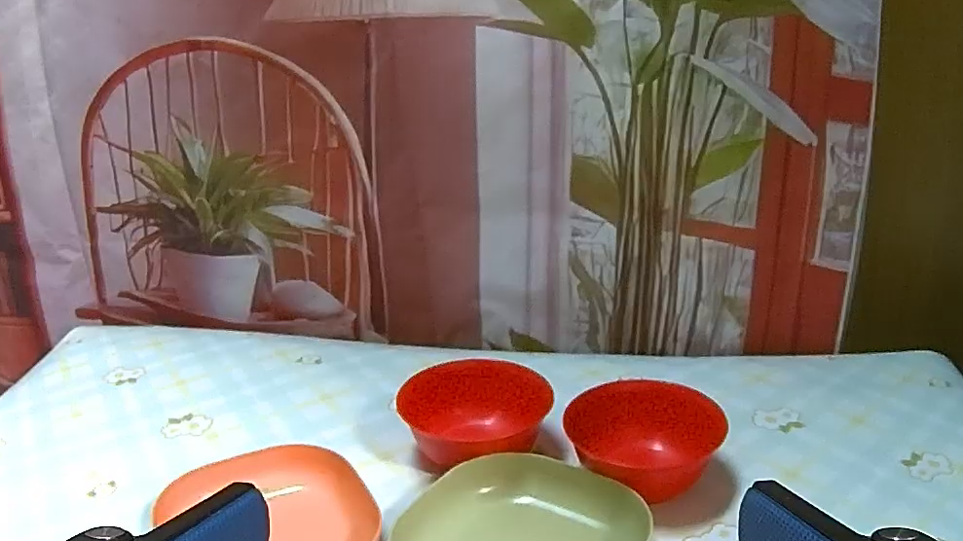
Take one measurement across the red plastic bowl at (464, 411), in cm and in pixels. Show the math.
Real span ~ 11.5 cm
Edges: (406, 423), (552, 393)
Span in pixels = sqrt((552 - 406)**2 + (423 - 393)**2) = 149 px
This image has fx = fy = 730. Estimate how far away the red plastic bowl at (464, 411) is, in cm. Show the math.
Depth = focal length * real span / span in pixels = 730 * 11.5 / 149 = 56.3 cm
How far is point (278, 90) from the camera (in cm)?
74.0
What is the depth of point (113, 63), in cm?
75.5
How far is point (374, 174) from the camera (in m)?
0.767
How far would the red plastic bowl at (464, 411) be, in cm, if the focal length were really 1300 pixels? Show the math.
Depth = focal length * real span / span in pixels = 1300 * 11.5 / 149 = 100.3 cm
